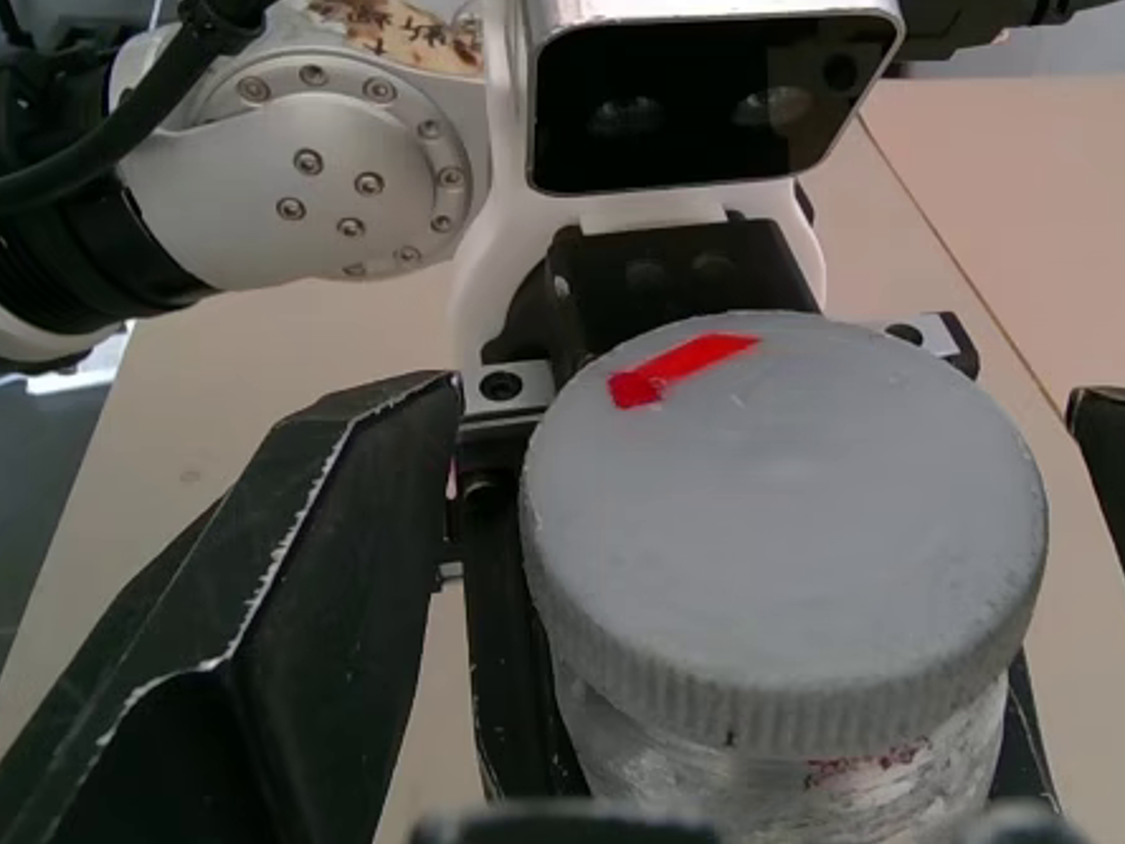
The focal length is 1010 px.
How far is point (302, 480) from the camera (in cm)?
6.9
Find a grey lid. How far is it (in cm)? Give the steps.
Location: (789, 556)
Edges: (523, 536), (1045, 536)
Size in pixels = 1045 - 523 = 522 px
Physical size: about 4.6 cm
Depth = focal length * physical size / size in pixels = 1010 * 4.6 / 522 = 8.9 cm
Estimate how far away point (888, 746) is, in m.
0.08
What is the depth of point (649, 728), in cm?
8.0
